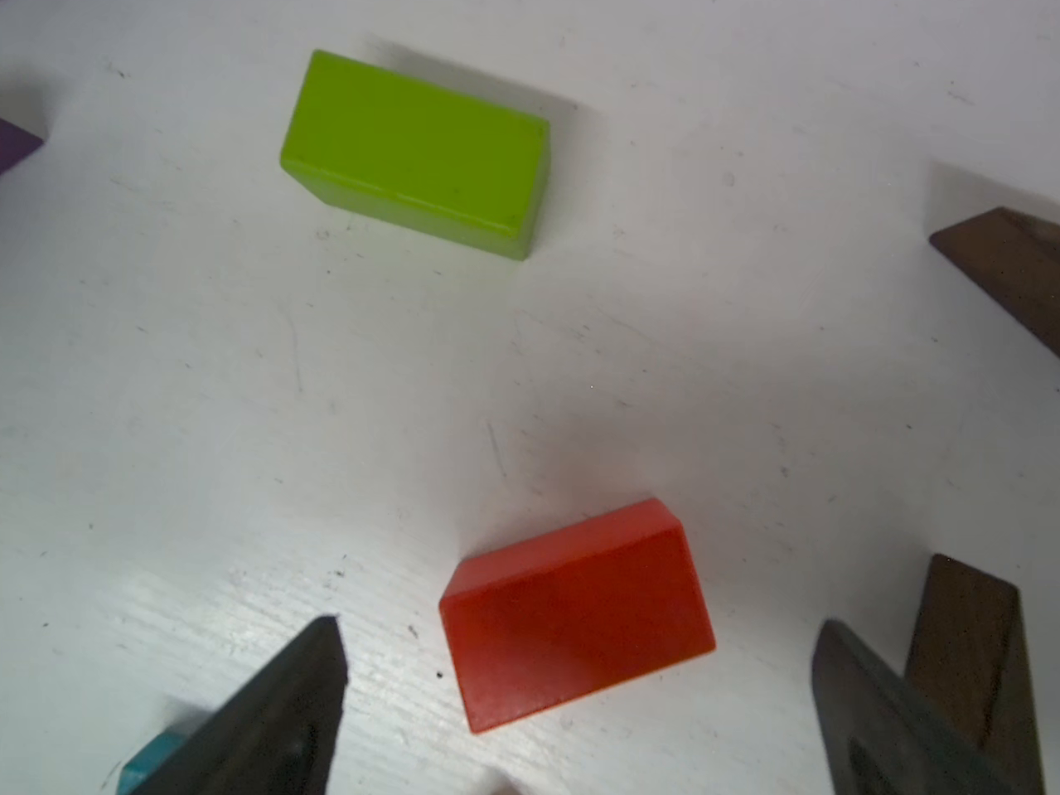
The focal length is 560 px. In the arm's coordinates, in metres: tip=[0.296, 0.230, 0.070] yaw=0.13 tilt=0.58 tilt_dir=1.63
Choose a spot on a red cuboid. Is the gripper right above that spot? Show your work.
Red cuboid: at (578, 618)
Going straight down, the gripper lands at: (557, 589)
Gap right in the image ~ 0.005 m
Gap up in the image ~ -0.006 m
Image right, in the arm's axes = (cos(yaw), sin(yaw)) = (cos(0.13), sin(0.13)) = (0.992, 0.130)
Image up, in the arm's axes = (-sin(yaw), cos(yaw)) = (-0.130, 0.992)
Move = gap right * image right + gap up * image up = 0.005 * (0.992, 0.130) + (-0.006) * (-0.130, 0.992) = (0.006, -0.005) m
Goal = tip + move = (0.296, 0.230) + (0.006, -0.005) = (0.302, 0.225) m
Distance to move = sqrt(0.006**2 + (-0.005)**2) = 0.008 m
Lined up (within 0.02 m)? 0.008 < 0.02, so yes
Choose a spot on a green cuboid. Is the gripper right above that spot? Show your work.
Green cuboid: at (418, 157)
Going straight down, the gripper lands at: (557, 589)
Gap right in the image ~ -0.036 m
Gap up in the image ~ 0.095 m
Image right, in the arm's axes = (cos(yaw), sin(yaw)) = (cos(0.13), sin(0.13)) = (0.992, 0.130)
Image up, in the arm's axes = (-sin(yaw), cos(yaw)) = (-0.130, 0.992)
Move = gap right * image right + gap up * image up = -0.036 * (0.992, 0.130) + 0.095 * (-0.130, 0.992) = (-0.048, 0.090) m
Goal = tip + move = (0.296, 0.230) + (-0.048, 0.090) = (0.248, 0.320) m
Distance to move = sqrt((-0.048)**2 + 0.090**2) = 0.102 m
Lined up (within 0.02 m)? 0.102 >= 0.02, so no
